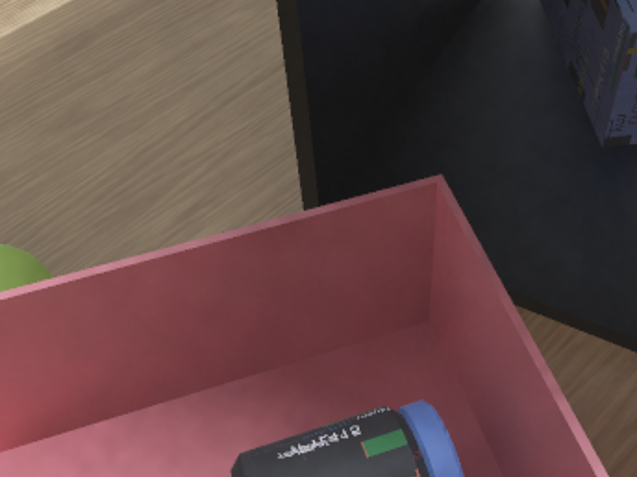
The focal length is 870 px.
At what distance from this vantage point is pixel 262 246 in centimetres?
41.3

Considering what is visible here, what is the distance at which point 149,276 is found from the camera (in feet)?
1.329

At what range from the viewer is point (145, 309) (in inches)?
16.59

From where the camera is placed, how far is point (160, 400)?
48.1cm

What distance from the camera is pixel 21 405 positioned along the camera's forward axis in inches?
17.62
